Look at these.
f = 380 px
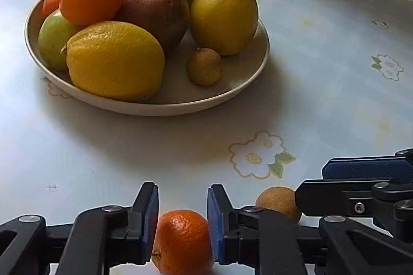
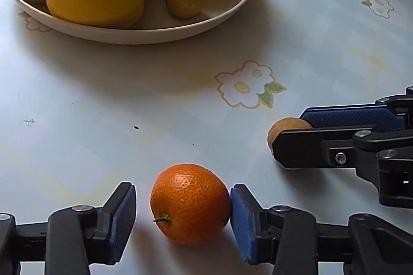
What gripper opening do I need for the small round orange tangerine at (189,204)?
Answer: 34 millimeters.
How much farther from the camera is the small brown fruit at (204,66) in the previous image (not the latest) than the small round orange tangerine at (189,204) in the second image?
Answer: 130 millimeters.
